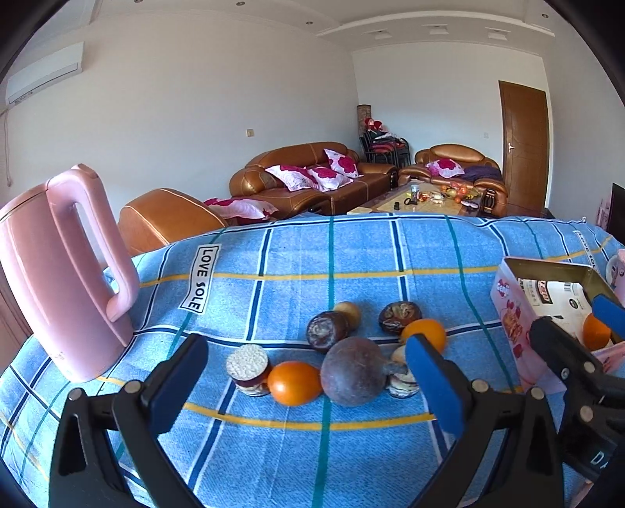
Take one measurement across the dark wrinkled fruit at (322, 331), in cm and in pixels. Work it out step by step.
Real span ~ 3.8 cm
Endpoints: (309, 343), (344, 315)
Span in pixels = sqrt((344 - 309)**2 + (343 - 315)**2) = 45 px
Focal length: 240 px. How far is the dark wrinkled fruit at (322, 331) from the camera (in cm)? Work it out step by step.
Distance from the camera = focal length * real span / span in pixels = 240 * 3.8 / 45 = 20.3 cm
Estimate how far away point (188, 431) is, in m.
0.131
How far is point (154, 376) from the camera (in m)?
0.068
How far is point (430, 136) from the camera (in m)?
3.156
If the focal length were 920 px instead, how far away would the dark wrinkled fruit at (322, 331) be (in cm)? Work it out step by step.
Distance from the camera = focal length * real span / span in pixels = 920 * 3.8 / 45 = 77.7 cm
